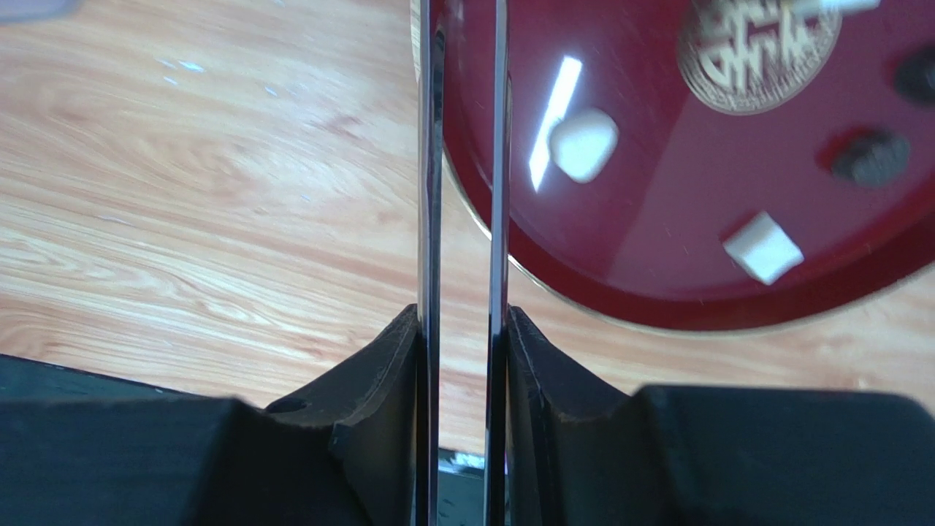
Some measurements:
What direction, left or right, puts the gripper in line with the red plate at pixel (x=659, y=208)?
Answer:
Right.
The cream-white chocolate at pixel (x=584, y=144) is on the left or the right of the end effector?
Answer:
Right.
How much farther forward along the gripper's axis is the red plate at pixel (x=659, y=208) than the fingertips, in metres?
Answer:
0.10 m.
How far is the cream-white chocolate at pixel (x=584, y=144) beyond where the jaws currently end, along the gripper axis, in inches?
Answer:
4 in.
